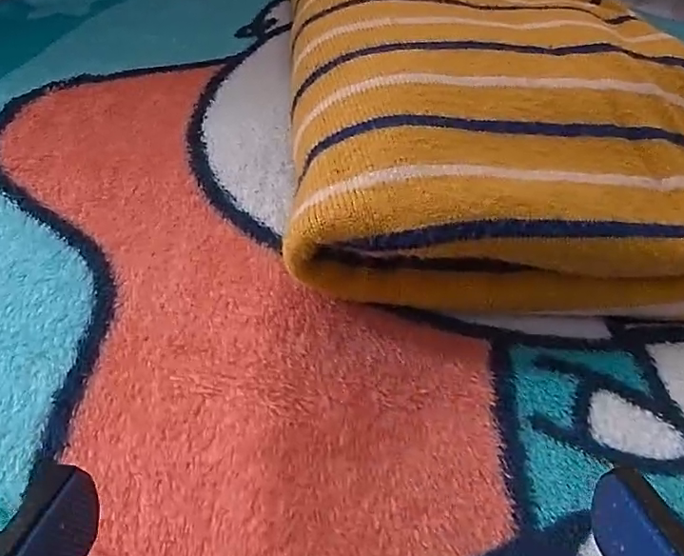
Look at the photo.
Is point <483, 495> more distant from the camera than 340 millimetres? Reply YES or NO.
NO.
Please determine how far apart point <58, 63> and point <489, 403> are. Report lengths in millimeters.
Approximately 280 millimetres.
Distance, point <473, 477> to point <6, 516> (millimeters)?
Approximately 128 millimetres.
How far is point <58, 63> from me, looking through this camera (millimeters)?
Approximately 284 millimetres.
